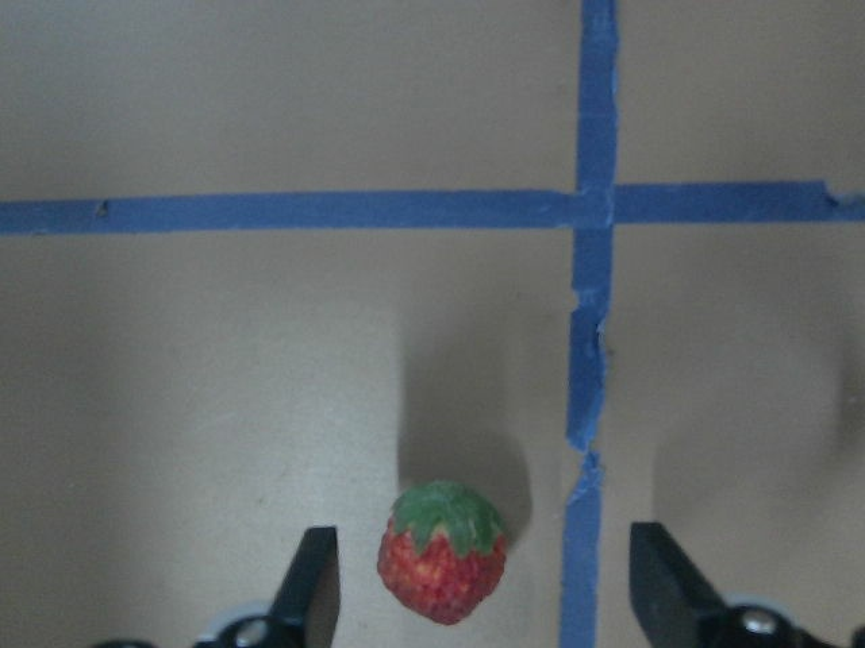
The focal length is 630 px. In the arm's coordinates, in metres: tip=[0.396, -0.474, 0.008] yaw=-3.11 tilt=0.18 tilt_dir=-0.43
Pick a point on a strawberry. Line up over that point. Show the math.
Strawberry: at (442, 543)
Where the gripper would land: (482, 551)
Error right in the picture ~ -0.008 m
Error up in the picture ~ 0.008 m
Picture right, in the arm's axes = (cos(yaw), sin(yaw)) = (cos(-3.11), sin(-3.11)) = (-1.000, -0.032)
Picture up, in the arm's axes = (-sin(yaw), cos(yaw)) = (0.032, -1.000)
Move = error right * picture right + error up * picture up = -0.008 * (-1.000, -0.032) + 0.008 * (0.032, -1.000) = (0.008, -0.008) m
New position = tip + move = (0.396, -0.474) + (0.008, -0.008) = (0.404, -0.482) m
Length of the move = sqrt(0.008**2 + (-0.008)**2) = 0.011 m
Lined up to begin with (within 0.02 m)? 0.011 < 0.02, so yes
